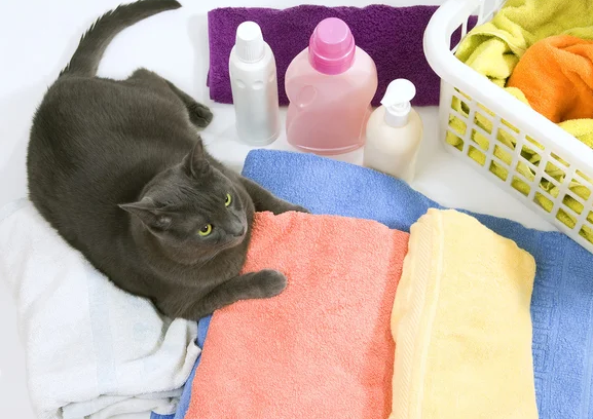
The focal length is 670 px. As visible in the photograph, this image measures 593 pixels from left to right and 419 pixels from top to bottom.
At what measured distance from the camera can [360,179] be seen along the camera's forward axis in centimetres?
107

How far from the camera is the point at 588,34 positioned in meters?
1.06

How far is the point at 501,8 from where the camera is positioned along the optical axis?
1132 millimetres

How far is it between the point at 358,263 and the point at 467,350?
0.19 metres

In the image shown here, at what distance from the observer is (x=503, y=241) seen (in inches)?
38.6

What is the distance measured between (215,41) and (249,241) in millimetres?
424

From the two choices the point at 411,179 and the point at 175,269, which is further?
the point at 411,179

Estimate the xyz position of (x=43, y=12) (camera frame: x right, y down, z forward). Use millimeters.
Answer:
(-498, -388, 1312)

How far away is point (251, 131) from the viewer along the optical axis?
1.16 meters

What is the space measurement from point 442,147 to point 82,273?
627 millimetres

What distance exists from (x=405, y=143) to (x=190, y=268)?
1.24ft

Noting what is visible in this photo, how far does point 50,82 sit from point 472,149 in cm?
78

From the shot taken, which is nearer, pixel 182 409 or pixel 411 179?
pixel 182 409

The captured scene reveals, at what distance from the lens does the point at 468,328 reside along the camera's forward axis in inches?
35.9

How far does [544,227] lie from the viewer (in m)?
1.07

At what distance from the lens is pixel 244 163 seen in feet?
3.72

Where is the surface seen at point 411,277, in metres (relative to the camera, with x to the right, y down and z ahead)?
(0.16, 0.10, 0.93)

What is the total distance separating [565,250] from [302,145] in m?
0.47

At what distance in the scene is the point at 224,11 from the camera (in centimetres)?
123

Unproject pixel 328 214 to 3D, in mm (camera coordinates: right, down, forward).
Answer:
(51, 7, 1058)

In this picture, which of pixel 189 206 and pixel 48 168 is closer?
pixel 189 206
